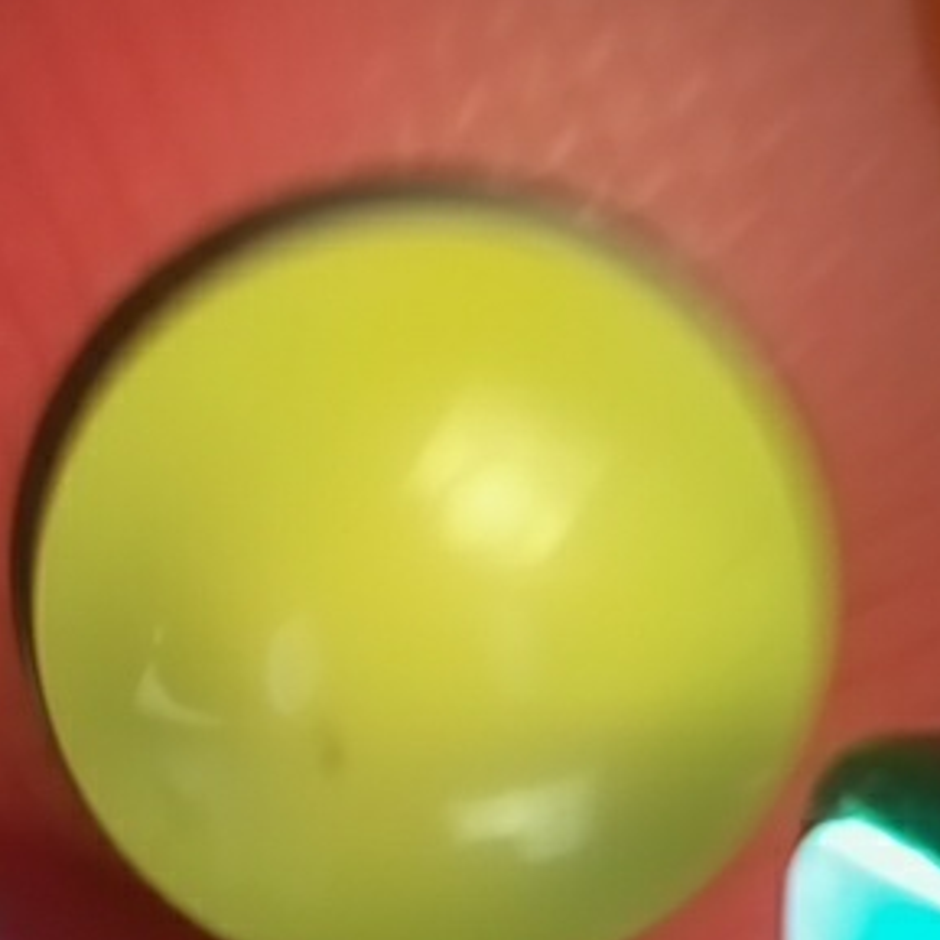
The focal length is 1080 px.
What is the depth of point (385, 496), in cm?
8.9
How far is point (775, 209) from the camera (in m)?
0.125
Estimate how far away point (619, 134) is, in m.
0.123
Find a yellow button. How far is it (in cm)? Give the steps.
Pixel: (437, 590)
Opposite edges: (147, 879), (710, 315)
Apparent size = √((710 − 147)² + (879 − 315)²) = 797 px
Actual size ≈ 7.1 cm
Distance from the camera = focal length × actual size ÷ apparent size = 1080 × 7.1 ÷ 797 = 9.6 cm
